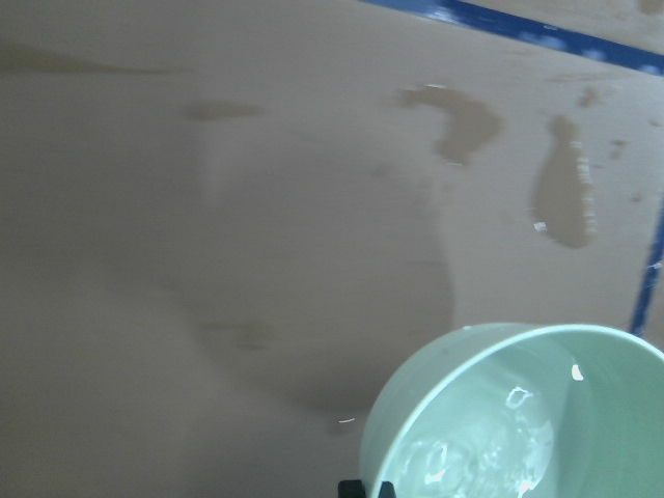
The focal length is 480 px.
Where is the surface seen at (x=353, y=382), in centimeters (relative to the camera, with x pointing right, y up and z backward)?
(1.0, -6.3, -23.3)

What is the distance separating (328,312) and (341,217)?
0.044 metres

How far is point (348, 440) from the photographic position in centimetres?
23.8

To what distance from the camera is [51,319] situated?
0.190 m

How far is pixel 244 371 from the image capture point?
0.216 m

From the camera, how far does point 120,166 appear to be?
7.30 inches

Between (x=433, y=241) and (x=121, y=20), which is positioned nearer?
(x=121, y=20)

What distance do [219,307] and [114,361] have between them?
0.156 ft

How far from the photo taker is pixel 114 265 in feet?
0.631

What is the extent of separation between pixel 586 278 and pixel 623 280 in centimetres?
2.5

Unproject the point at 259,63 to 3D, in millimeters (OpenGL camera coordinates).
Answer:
(-29, 75, -191)

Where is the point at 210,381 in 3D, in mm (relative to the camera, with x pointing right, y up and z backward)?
(-54, -57, -213)

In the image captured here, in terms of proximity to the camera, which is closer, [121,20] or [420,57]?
[121,20]

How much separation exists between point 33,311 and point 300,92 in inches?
5.37

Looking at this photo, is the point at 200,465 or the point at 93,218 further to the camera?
the point at 200,465

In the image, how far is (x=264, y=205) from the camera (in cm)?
20.3

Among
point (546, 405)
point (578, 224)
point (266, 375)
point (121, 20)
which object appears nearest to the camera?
point (121, 20)

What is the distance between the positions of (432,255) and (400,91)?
76 mm

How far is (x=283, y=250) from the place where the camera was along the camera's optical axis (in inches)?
8.26

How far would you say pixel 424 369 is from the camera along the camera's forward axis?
0.526 feet

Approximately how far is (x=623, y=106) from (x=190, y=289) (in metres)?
0.228

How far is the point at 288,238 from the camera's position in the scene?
20.9 cm

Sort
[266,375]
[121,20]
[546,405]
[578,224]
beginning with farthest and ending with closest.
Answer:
[578,224] > [266,375] > [546,405] > [121,20]
